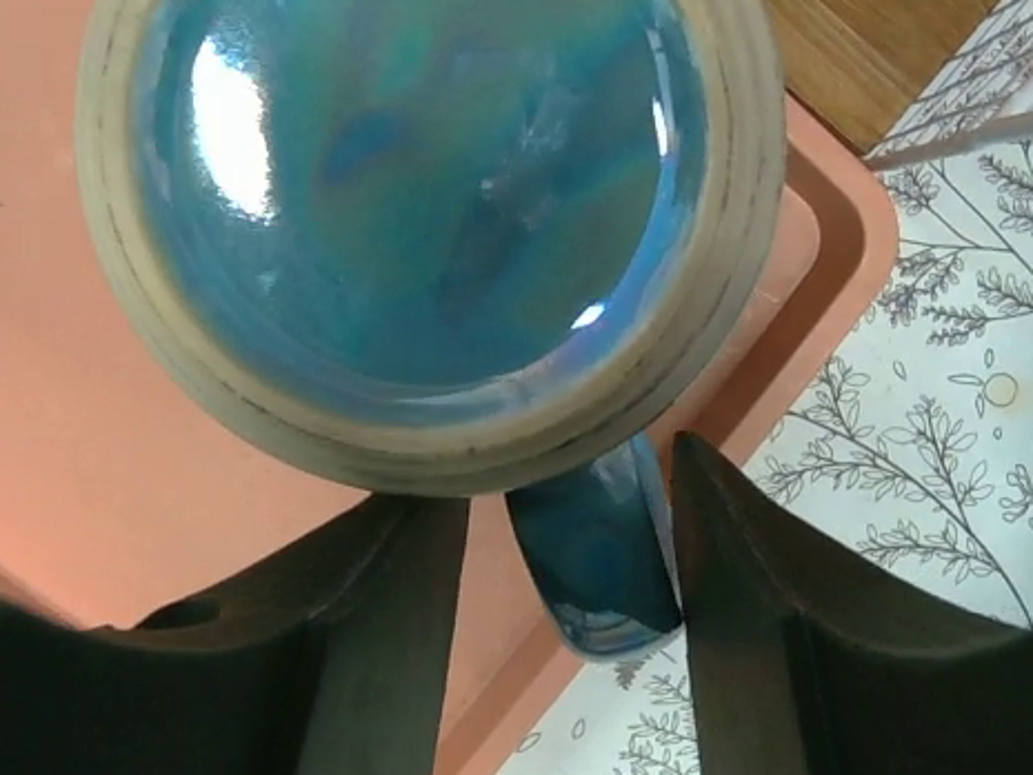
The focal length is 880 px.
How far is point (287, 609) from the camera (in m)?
0.07
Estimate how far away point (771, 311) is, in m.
0.21
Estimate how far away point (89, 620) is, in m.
0.23
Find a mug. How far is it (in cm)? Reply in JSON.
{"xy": [429, 85], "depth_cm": 9.4}
